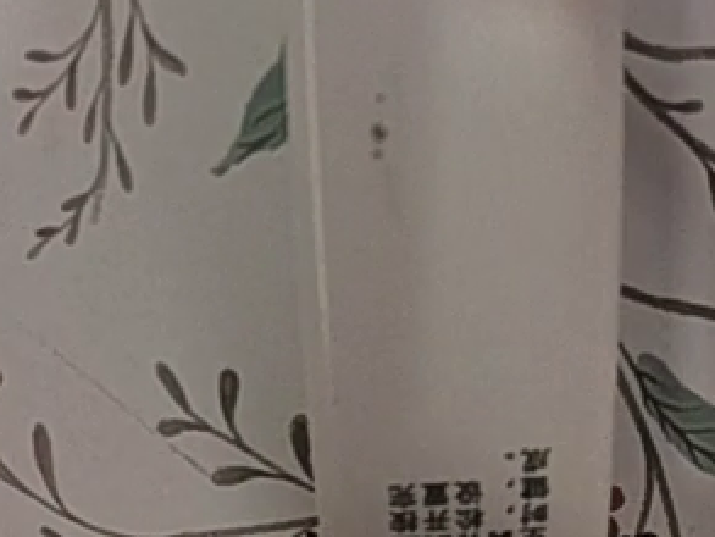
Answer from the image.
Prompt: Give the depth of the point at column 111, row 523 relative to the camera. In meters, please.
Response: Roughly 0.11 m

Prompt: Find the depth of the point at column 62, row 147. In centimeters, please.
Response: Roughly 10 cm

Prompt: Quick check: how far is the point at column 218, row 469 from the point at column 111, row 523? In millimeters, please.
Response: Roughly 20 mm

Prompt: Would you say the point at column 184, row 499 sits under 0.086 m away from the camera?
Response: No

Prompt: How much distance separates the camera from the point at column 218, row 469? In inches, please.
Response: Roughly 4 in

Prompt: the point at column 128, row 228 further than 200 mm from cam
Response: No

